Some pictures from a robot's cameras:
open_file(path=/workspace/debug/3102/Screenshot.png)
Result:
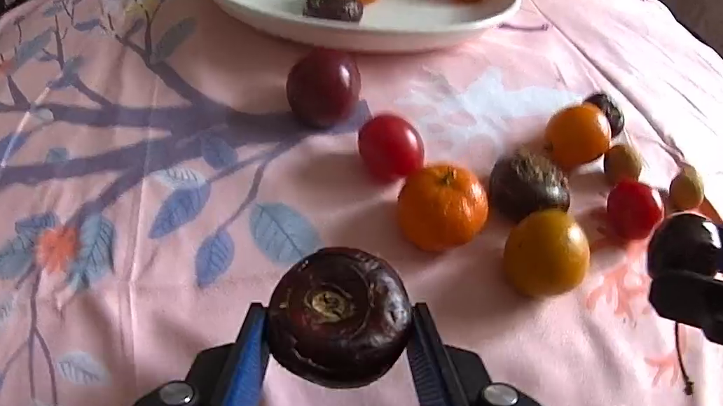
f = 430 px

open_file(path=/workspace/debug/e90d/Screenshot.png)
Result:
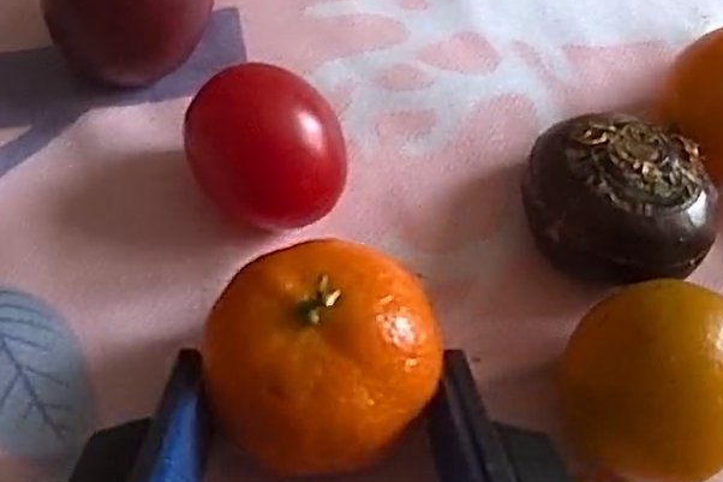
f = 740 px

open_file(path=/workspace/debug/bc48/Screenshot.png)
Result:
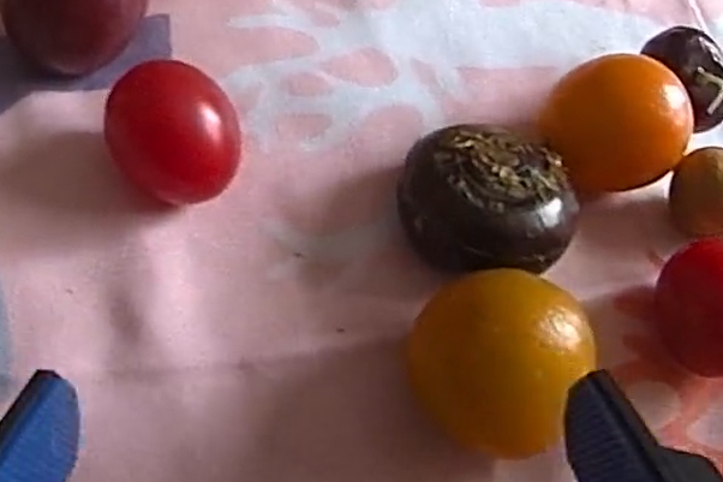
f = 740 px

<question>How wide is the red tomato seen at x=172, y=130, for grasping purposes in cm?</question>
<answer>2.8</answer>
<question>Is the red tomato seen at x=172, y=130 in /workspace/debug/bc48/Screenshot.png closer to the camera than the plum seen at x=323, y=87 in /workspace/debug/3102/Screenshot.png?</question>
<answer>Yes</answer>
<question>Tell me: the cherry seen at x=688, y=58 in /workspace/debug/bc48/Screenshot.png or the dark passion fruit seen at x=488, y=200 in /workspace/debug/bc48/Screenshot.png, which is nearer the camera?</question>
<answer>dark passion fruit</answer>
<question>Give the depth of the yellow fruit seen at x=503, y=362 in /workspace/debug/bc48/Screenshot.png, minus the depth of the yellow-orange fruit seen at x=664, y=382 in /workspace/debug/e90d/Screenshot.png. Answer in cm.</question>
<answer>2.2</answer>
